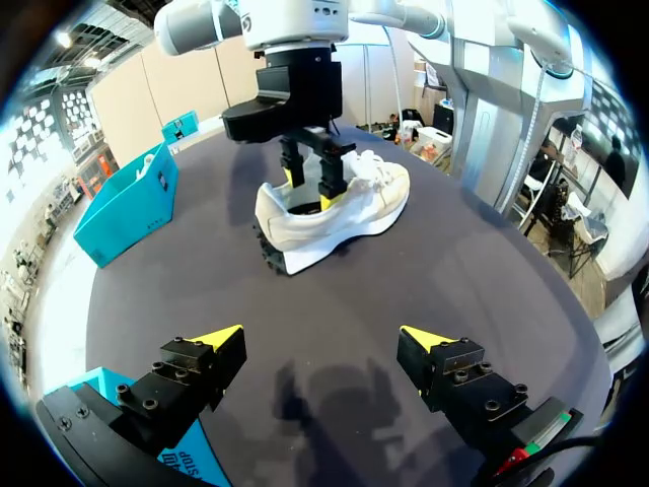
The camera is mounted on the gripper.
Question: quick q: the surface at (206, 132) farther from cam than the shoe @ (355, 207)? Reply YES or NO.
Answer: YES

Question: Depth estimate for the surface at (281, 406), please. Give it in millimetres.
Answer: about 190 millimetres

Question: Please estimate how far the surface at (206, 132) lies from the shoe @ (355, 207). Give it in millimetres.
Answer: about 1538 millimetres

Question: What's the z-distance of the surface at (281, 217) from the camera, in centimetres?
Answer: about 24.8 centimetres

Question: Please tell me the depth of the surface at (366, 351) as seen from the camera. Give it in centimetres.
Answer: about 22.6 centimetres

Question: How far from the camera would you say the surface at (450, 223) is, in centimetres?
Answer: about 34.2 centimetres

